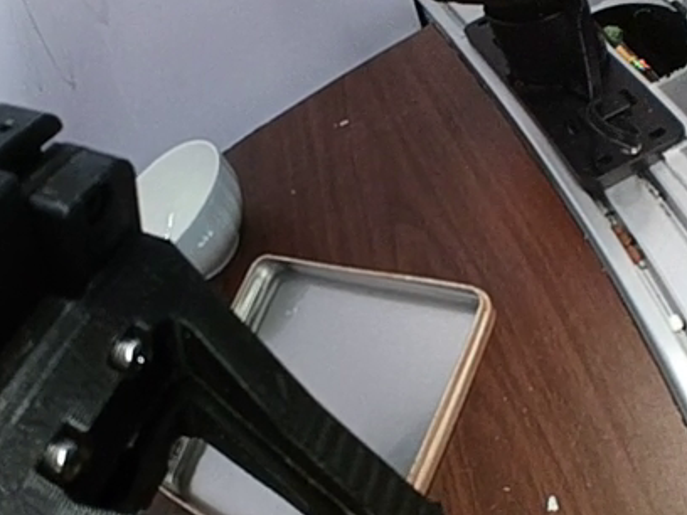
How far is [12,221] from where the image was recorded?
0.249ft

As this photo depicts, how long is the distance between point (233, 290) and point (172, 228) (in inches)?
3.11

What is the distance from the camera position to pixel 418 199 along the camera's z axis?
1.163 feet

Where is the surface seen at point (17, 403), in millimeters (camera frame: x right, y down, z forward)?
(-49, 21, 73)

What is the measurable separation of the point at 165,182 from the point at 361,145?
15.6cm

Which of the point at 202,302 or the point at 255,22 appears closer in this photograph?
the point at 202,302

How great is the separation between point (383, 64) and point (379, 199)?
0.501 ft

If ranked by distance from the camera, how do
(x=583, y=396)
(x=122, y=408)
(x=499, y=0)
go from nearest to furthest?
(x=122, y=408), (x=583, y=396), (x=499, y=0)

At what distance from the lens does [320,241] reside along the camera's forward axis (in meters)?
0.380

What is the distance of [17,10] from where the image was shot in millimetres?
431

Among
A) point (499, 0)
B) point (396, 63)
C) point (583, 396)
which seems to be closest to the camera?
point (583, 396)

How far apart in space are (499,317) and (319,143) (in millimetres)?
224

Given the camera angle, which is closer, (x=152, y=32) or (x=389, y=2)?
(x=152, y=32)

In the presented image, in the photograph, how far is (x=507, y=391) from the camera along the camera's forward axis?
0.256 meters

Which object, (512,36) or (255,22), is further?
(255,22)

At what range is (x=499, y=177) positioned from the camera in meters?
0.331

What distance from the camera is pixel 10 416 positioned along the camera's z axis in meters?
0.071

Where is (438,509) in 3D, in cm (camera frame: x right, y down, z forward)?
(1.7, 4.4, 9.1)

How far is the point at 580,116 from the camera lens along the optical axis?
305mm

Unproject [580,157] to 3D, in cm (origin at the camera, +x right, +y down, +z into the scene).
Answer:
(13.0, -5.8, 29.4)

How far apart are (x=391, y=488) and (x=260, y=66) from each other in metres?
0.494

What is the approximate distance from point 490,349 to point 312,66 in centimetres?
36.7

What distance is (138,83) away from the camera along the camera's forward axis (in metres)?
0.511
